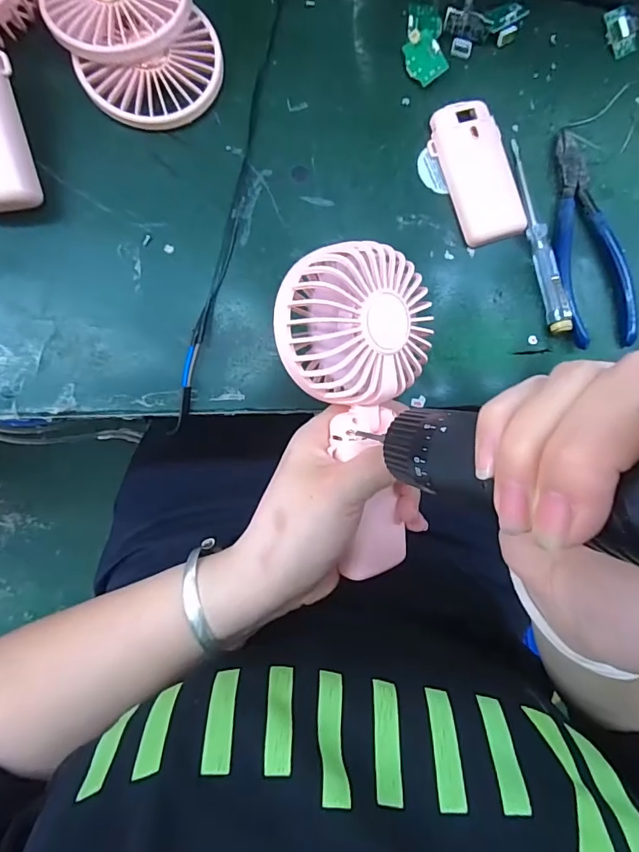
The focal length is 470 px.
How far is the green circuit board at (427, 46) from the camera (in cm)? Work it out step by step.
Edges: (413, 4), (426, 87)
Real span across the view ≈ 5.7 cm
Apparent span = √((426 − 413)² + (87 − 4)²) = 84 px
Depth = focal length × real span / apparent span = 470 × 5.7 / 84 = 31.9 cm
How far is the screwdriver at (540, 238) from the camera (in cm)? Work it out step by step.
Edges: (515, 139), (561, 334)
Real span across the view ≈ 13.6 cm
Apparent span = √((561 − 515)² + (334 − 139)²) = 200 px
Depth = focal length × real span / apparent span = 470 × 13.6 / 200 = 32.0 cm
